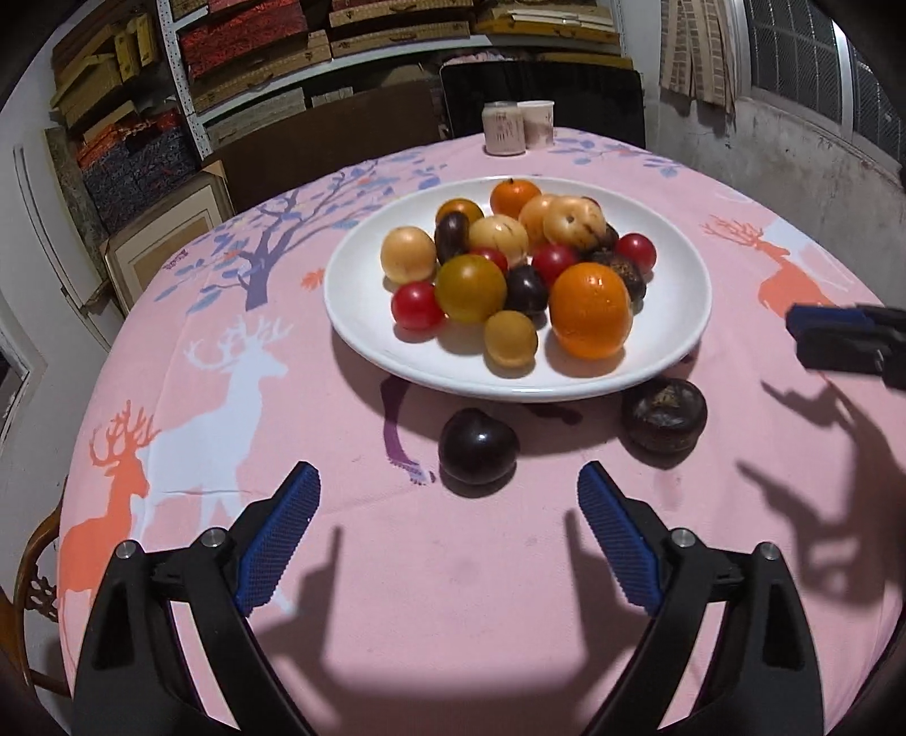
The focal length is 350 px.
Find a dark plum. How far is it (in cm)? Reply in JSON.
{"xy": [477, 445], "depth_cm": 13.2}
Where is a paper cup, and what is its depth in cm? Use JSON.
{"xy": [537, 123], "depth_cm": 45.2}
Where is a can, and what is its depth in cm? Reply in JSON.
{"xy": [501, 131], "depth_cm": 44.3}
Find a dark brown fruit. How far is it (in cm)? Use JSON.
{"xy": [664, 416], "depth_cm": 12.8}
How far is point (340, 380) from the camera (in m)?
0.200
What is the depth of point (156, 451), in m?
0.173
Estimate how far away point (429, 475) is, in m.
0.152
